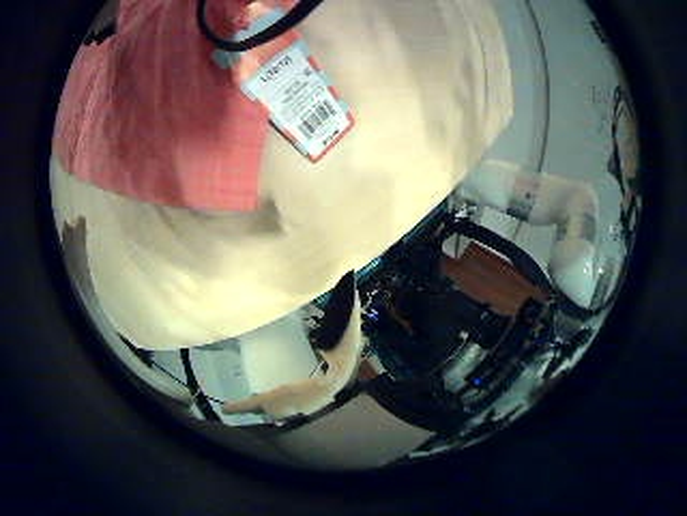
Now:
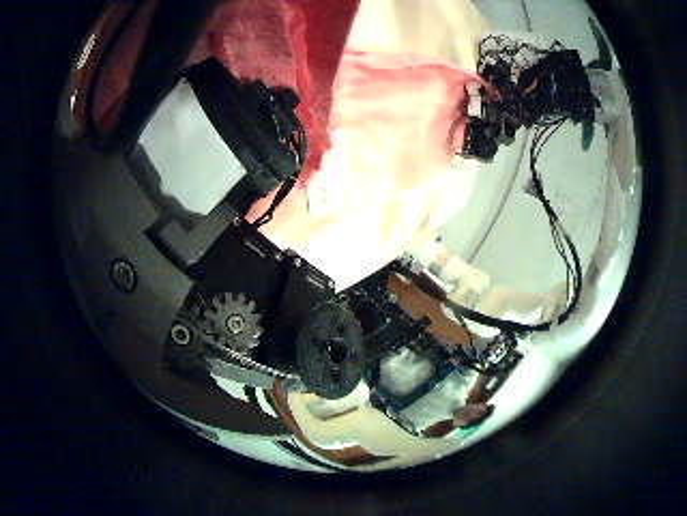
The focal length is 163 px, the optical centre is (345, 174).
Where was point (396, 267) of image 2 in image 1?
[445, 228]
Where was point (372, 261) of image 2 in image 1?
[399, 202]
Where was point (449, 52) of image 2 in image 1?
out of view
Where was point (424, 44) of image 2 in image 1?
out of view
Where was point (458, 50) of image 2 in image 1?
out of view
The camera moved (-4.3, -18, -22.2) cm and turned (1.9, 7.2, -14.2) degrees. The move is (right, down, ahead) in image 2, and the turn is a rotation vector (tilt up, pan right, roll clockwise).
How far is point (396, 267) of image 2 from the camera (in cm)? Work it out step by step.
Same point in image 1: (445, 228)
Lens distortion: too large to triangulate
Estimated depth: about 54.5 cm
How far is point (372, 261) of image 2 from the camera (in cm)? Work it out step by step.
Same point in image 1: (399, 202)
Lens distortion: too large to triangulate
Estimated depth: about 38.5 cm
